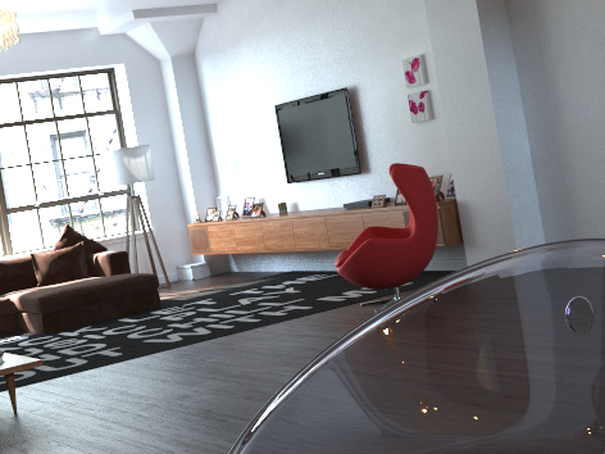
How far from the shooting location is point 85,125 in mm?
13008

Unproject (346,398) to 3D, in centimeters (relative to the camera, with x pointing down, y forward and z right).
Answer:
(20, 132, 5)

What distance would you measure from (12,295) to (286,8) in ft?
12.6

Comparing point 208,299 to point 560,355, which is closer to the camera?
point 560,355

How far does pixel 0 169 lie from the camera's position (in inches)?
490

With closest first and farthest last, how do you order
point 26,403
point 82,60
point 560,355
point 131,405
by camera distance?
1. point 560,355
2. point 131,405
3. point 26,403
4. point 82,60

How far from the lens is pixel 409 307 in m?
1.35

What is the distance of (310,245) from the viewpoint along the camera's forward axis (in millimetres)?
10764

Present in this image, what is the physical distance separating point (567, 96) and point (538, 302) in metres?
7.32

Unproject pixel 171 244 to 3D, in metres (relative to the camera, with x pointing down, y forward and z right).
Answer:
(0.20, 13.15, -1.52)

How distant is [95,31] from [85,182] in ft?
5.66

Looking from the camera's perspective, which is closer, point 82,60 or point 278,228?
point 278,228

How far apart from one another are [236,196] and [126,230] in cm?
128

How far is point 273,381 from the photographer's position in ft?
20.2

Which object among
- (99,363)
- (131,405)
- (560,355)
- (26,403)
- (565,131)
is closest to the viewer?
(560,355)

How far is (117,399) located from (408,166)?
10.00 ft

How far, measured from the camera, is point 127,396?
6.40 meters

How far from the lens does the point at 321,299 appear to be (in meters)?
9.22

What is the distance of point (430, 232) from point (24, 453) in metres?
3.60

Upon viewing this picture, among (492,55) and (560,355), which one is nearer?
(560,355)

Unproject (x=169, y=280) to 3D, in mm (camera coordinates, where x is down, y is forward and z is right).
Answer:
(607, 13117, -1525)

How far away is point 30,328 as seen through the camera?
33.5 ft

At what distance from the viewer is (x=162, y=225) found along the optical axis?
13096 millimetres
